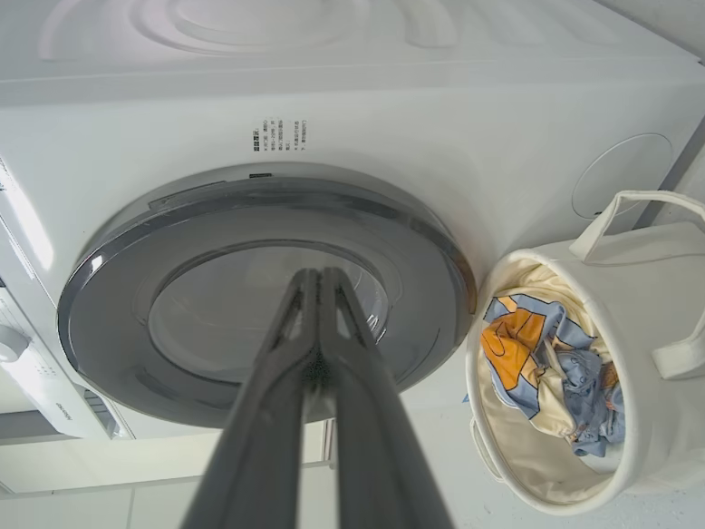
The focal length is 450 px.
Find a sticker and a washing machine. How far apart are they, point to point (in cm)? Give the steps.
Sticker: pixel (276, 133), depth: about 39.5 cm
Washing machine: pixel (148, 136), depth: about 38.2 cm
Gap in the image plane: about 10.9 cm
Depth gap = 39.5 - 38.2 = 1.3 cm
Straight-line distance = sqrt(gap in the image plane^2 + depth gap^2) = sqrt(10.9^2 + 1.3^2) = 11.0 cm
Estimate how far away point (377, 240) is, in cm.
45.0
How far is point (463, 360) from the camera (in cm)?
71.6
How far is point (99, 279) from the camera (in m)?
0.438
